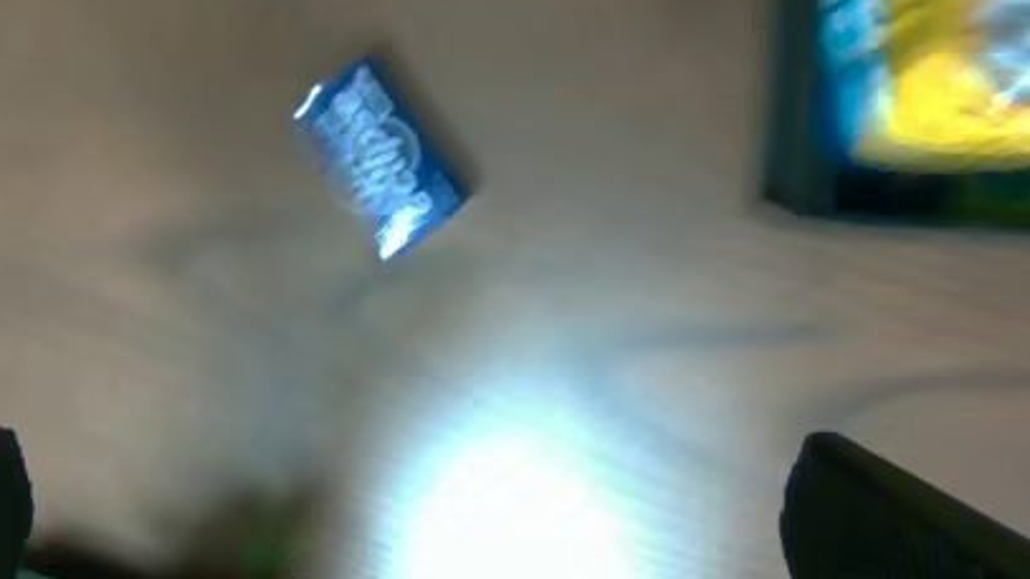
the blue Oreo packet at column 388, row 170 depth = 34.3 cm
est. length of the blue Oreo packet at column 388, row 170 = 7.7 cm
